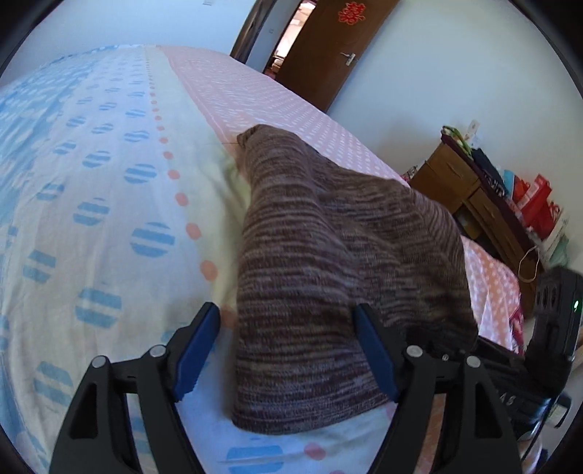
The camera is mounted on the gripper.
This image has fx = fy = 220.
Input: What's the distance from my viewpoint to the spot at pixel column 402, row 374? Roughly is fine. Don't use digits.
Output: Six centimetres.
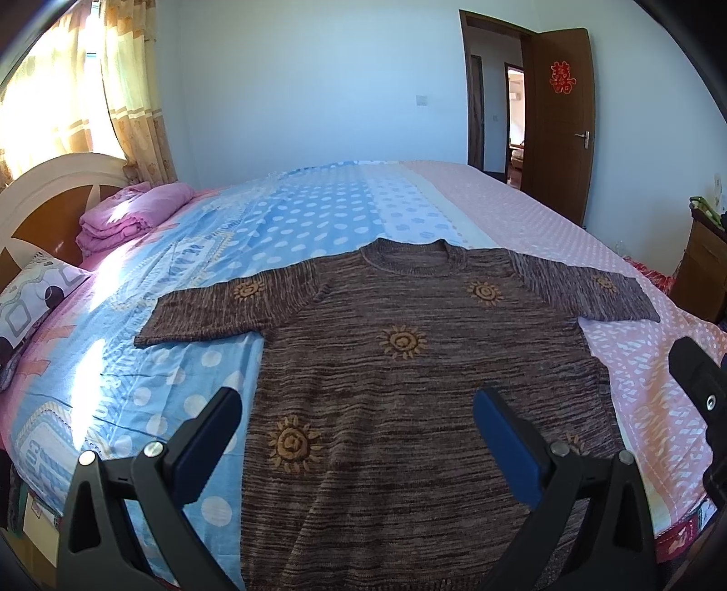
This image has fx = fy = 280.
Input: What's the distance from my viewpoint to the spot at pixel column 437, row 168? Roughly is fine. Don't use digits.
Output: One hundred fifteen centimetres.
